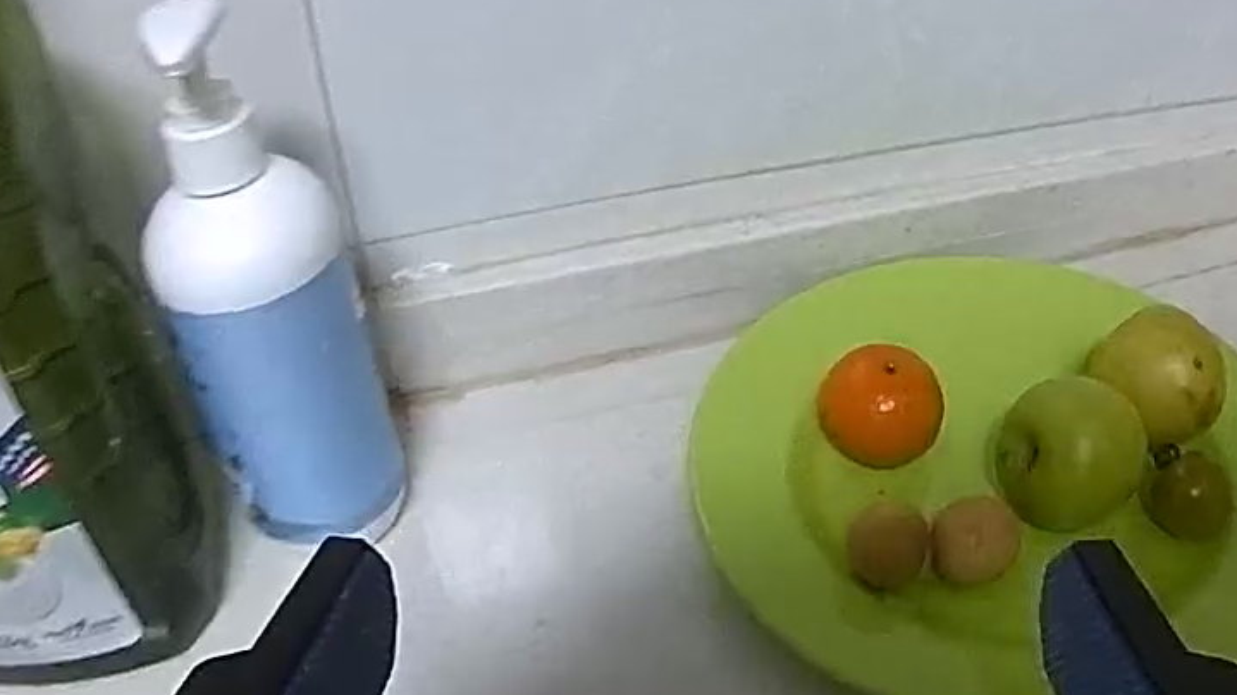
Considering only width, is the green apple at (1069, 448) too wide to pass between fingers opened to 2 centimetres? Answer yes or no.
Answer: Yes
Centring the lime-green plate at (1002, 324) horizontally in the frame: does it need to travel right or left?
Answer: Left
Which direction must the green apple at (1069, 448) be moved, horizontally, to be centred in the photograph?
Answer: Left
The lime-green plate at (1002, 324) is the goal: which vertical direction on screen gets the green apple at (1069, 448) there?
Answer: Up
